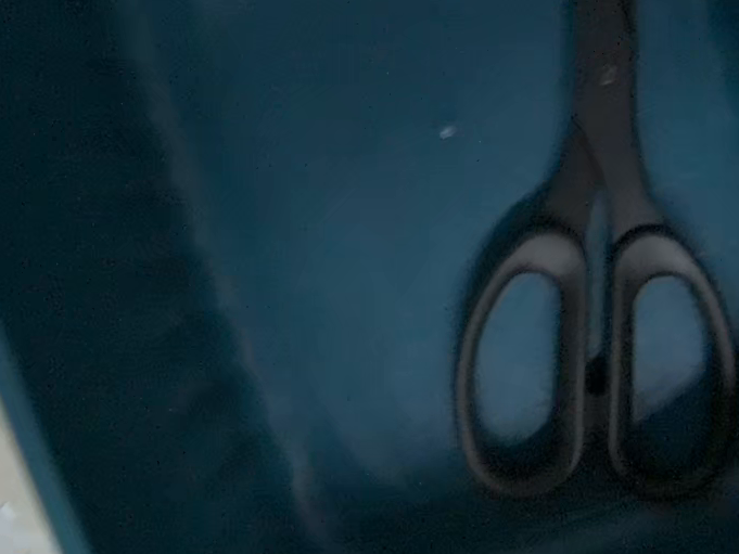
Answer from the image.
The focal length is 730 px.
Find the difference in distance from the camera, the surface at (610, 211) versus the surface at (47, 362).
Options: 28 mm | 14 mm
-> 28 mm
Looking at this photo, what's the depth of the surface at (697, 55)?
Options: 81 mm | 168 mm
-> 168 mm
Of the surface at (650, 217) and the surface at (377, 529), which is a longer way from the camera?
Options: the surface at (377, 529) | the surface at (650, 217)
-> the surface at (377, 529)
